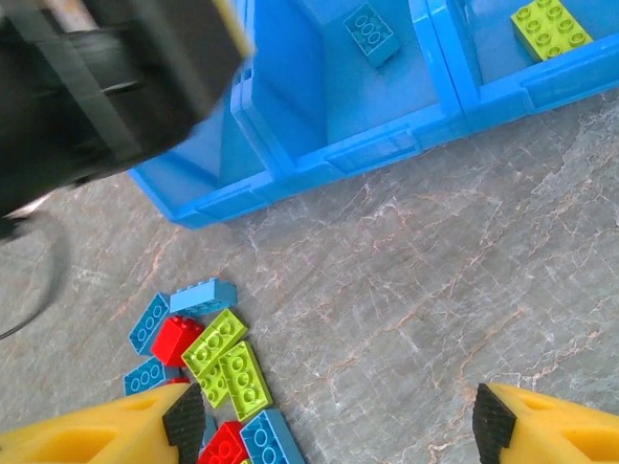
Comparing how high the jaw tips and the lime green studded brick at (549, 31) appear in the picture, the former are lower.
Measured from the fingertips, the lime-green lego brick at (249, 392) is 296 millimeters away.
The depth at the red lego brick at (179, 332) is 401 millimeters.
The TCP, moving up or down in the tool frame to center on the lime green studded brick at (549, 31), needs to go 85 millimeters up.
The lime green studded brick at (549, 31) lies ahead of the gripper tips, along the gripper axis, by 274 millimeters.
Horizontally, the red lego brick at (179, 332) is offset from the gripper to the left.
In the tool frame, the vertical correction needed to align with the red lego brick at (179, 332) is 178 millimeters down.
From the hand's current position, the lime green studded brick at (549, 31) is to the right.
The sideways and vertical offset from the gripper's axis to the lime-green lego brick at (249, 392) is 78 millimeters left and 202 millimeters down.
